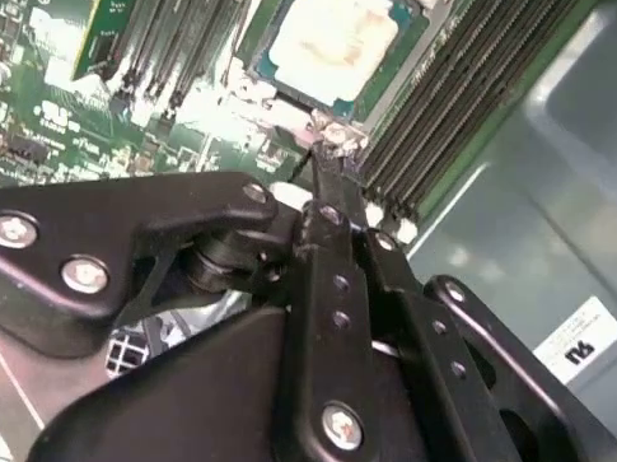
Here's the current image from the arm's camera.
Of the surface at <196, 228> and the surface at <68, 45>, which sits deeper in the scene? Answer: The surface at <68, 45>.
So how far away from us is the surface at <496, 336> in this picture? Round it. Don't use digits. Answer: Eleven centimetres.
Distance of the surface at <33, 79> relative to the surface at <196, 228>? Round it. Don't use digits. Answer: Sixteen centimetres.
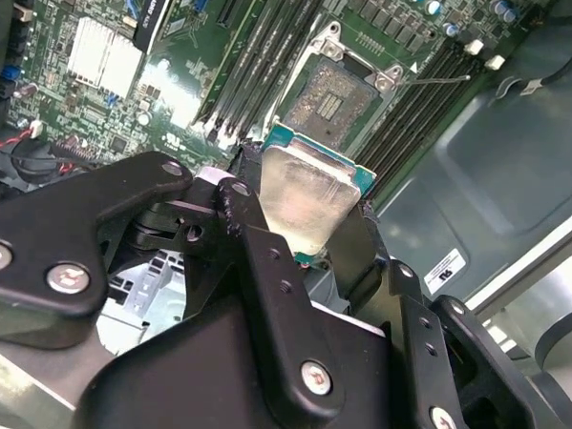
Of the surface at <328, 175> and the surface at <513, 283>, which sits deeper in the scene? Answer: The surface at <513, 283>.
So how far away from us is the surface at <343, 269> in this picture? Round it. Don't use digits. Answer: Fourteen centimetres.
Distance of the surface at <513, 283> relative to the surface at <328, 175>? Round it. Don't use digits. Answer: Twelve centimetres.
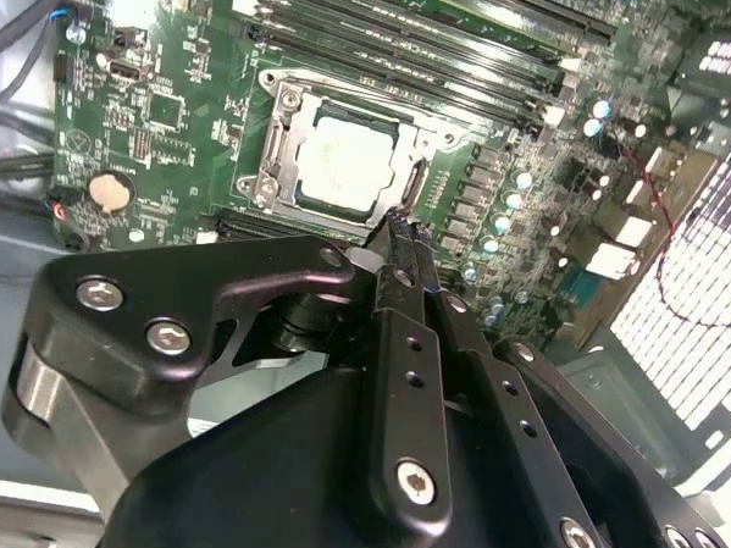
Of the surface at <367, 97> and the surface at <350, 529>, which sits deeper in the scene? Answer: The surface at <367, 97>.
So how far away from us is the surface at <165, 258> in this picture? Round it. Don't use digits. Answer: Eight centimetres.
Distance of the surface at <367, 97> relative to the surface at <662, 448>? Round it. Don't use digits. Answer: Twenty-one centimetres.
